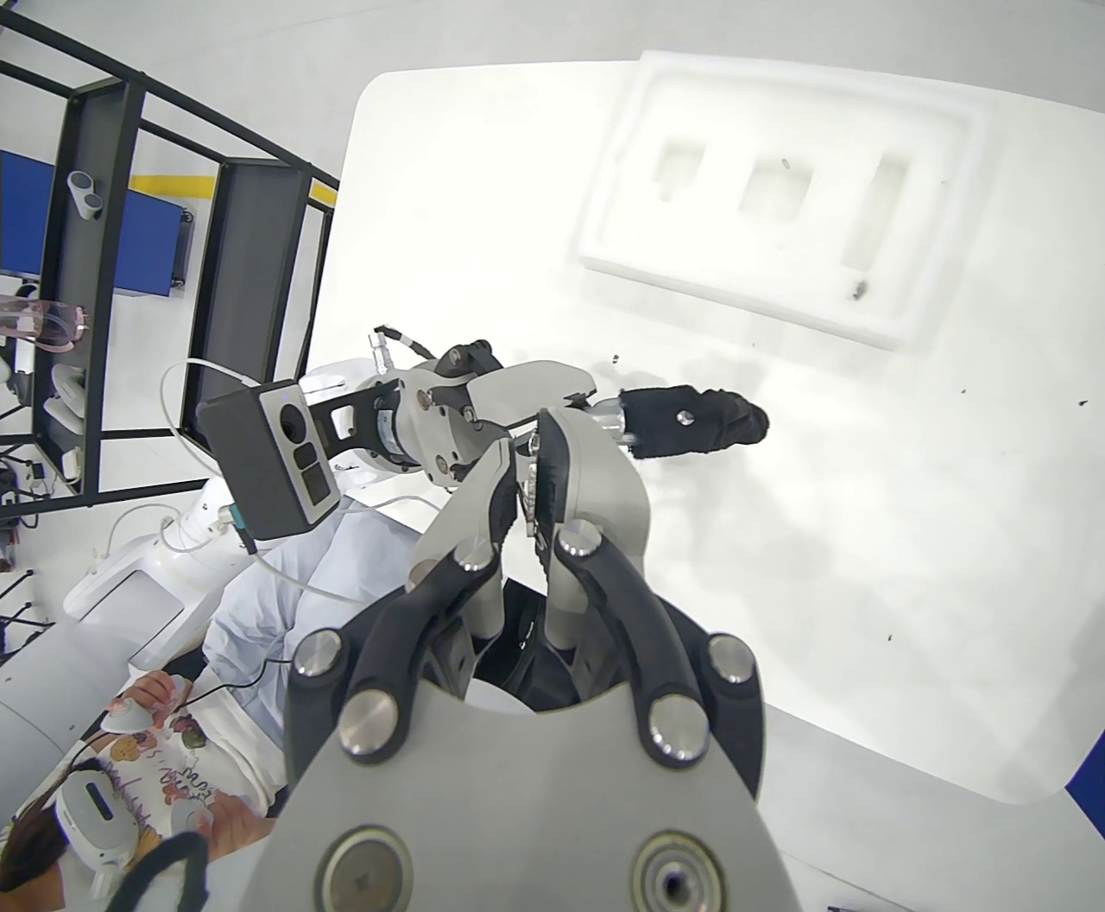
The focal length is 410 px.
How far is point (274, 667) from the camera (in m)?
0.758
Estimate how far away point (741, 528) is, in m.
0.409
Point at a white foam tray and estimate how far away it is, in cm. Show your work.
Pixel: (804, 194)
Edges: (750, 309), (816, 67)
Size in the image = sqrt((816 - 750)^2 + (309 - 67)^2) = 251 px
Real size: about 21.8 cm
Distance from the camera = focal length * real size / size in the image = 410 * 21.8 / 251 = 35.6 cm
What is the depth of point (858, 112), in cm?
31.9
